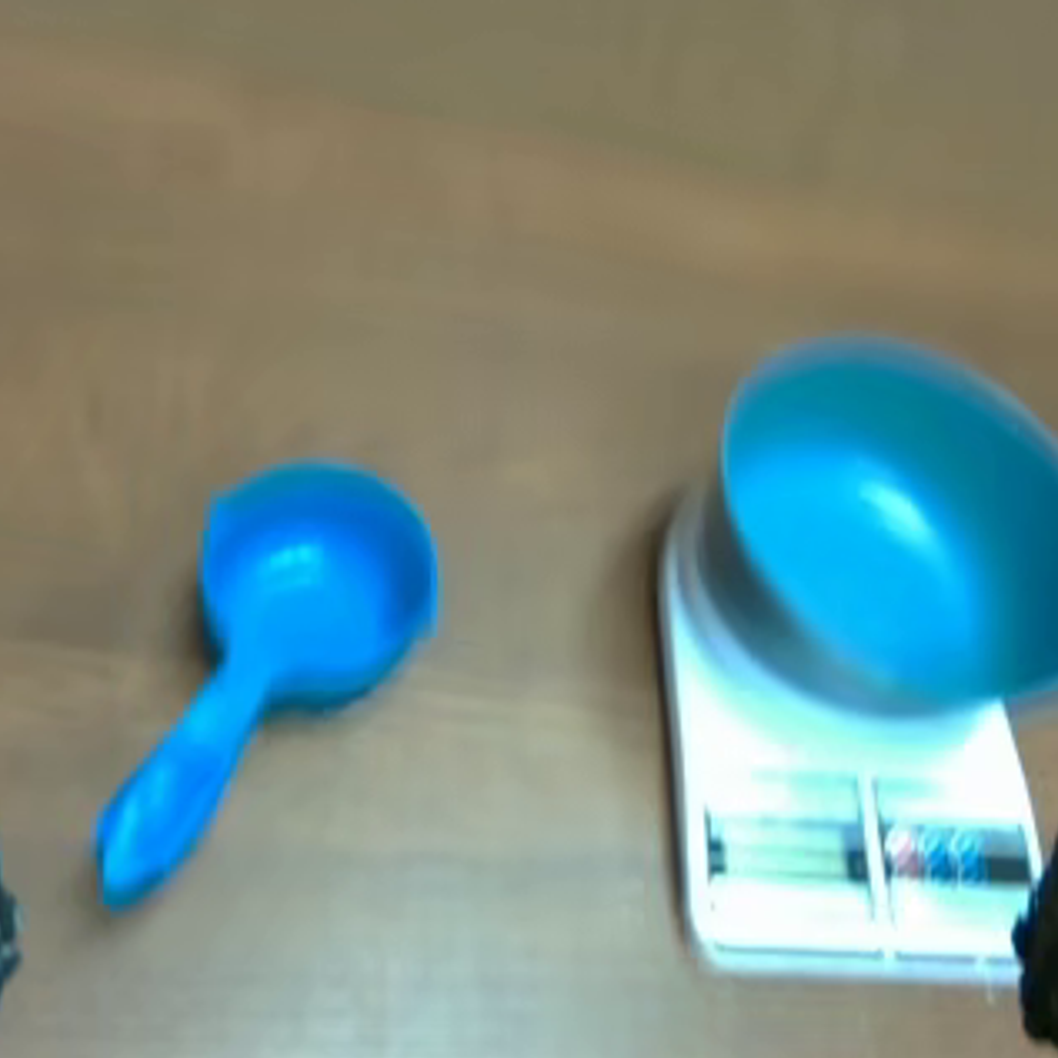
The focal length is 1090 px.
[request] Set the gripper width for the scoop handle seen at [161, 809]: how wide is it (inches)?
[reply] 1.1
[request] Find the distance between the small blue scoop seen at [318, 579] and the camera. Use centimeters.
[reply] 44.4
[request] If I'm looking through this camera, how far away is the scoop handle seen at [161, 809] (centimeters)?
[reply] 33.9
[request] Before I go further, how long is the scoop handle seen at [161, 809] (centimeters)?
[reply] 8.3
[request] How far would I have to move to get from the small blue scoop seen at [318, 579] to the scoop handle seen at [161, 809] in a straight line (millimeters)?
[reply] 126
